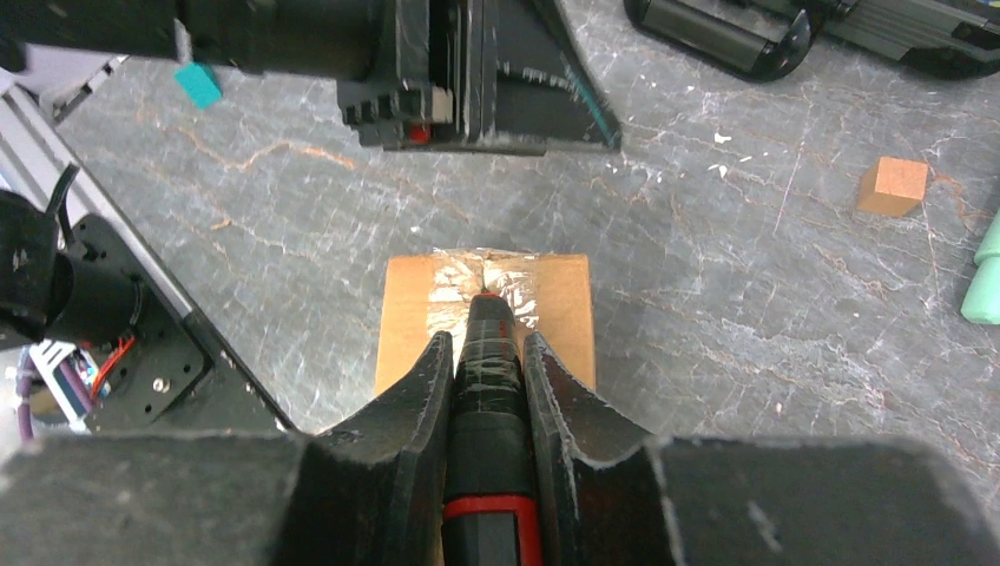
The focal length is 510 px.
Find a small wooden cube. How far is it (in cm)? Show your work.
Location: (894, 182)
Opposite edges: (888, 215), (897, 159)
Size in the image = sqrt((897 - 888)^2 + (215 - 159)^2) = 57 px
True size ≈ 3.3 cm
Depth = focal length * true size / size in the image = 510 * 3.3 / 57 = 29.5 cm
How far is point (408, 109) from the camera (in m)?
0.158
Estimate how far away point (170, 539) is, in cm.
3.1
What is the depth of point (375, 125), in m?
0.191
